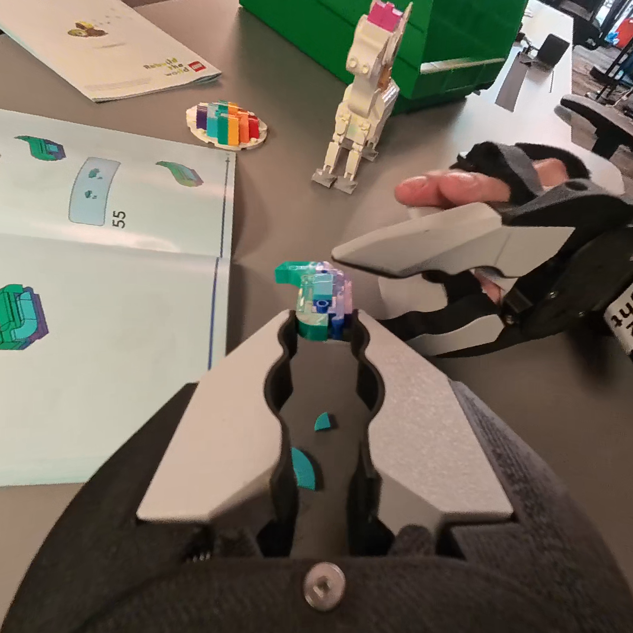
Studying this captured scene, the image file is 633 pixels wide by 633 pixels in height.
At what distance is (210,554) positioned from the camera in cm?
6.0

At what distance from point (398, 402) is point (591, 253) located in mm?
136

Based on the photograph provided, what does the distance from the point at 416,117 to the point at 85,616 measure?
484mm

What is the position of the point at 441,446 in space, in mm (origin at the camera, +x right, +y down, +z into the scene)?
(28, 29, 73)

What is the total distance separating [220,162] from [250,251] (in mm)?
85

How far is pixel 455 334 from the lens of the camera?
0.587ft

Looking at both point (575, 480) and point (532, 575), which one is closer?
point (532, 575)

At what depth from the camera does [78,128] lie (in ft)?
0.859

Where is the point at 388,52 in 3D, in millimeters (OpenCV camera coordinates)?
(45, -158, 226)

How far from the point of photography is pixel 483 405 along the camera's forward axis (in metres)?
0.084

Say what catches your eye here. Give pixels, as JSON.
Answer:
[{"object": "grey counter", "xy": [497, 405]}]

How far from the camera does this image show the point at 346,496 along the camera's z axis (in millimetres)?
153

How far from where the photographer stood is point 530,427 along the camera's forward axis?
7.78 inches

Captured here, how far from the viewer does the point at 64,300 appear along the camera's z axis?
163 millimetres

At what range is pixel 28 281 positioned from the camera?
16.4 centimetres

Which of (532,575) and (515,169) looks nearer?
(532,575)

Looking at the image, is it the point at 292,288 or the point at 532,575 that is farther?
the point at 292,288

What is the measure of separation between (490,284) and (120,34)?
1.309 ft
